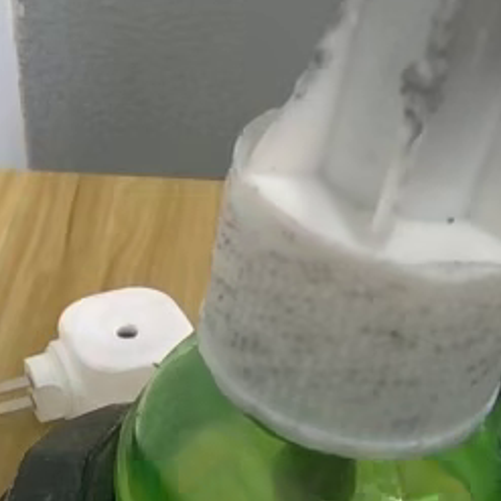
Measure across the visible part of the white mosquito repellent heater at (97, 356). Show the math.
Physical size: about 7.6 cm
Edges: (41, 419), (155, 292)
Apparent size = sqrt((155 - 41)^2 + (419 - 292)^2) = 171 px
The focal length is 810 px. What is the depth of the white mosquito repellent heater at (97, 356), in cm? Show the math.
Depth = focal length * physical size / apparent size = 810 * 7.6 / 171 = 36.0 cm
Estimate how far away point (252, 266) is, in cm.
5.8
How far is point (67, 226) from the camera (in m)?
0.476
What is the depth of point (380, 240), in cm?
5.4
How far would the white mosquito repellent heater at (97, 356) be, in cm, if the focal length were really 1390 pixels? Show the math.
Depth = focal length * physical size / apparent size = 1390 * 7.6 / 171 = 61.8 cm
